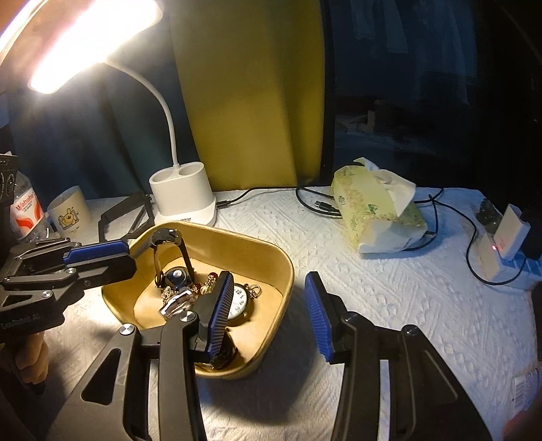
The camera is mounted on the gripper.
From where the picture was taken, the point at x=403, y=260 is about 20 centimeters away.
The distance from the point at x=159, y=206 to the point at x=349, y=247 is 28 centimeters.
Of the point at x=359, y=60 and the point at x=280, y=57, the camera is closer to the point at x=280, y=57.
Seen from the camera, the point at x=155, y=119 lies at a depth of 29 centimeters.
The point at x=155, y=119 and the point at x=403, y=260 sit about 43 centimeters from each other.
The distance from the camera to the point at x=194, y=313 is 8 centimeters.
